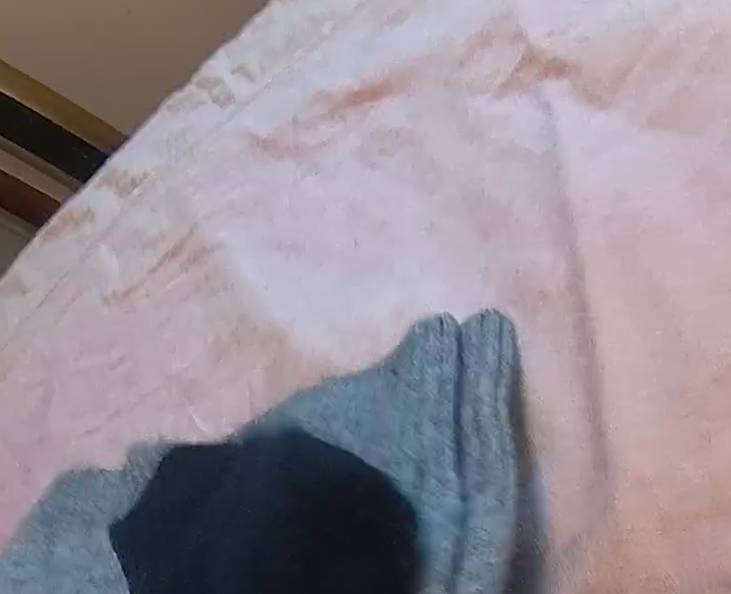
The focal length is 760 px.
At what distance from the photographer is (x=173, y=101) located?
59.5 centimetres

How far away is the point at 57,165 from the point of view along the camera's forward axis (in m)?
1.198

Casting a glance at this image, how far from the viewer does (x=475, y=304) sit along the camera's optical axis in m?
0.194

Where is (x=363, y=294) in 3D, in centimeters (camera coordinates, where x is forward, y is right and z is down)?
(23.6, -0.1, -0.1)

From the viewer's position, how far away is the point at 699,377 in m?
0.132

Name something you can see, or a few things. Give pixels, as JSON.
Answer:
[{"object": "grey sock", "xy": [470, 507]}]

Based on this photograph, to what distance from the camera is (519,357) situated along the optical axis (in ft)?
0.539

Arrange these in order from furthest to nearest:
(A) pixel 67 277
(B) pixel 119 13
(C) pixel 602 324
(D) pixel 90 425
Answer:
(B) pixel 119 13
(A) pixel 67 277
(D) pixel 90 425
(C) pixel 602 324

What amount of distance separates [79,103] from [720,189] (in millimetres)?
1374

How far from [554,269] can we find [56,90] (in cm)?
134.6

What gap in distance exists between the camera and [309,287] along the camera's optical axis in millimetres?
265

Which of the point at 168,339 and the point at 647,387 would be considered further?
the point at 168,339

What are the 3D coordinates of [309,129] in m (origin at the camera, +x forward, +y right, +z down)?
(0.343, -0.024, -0.077)

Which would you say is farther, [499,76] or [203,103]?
[203,103]

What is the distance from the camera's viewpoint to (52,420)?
0.411m

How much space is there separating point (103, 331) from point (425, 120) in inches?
9.78

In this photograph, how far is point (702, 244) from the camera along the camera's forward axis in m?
0.147

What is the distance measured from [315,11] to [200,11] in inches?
35.41
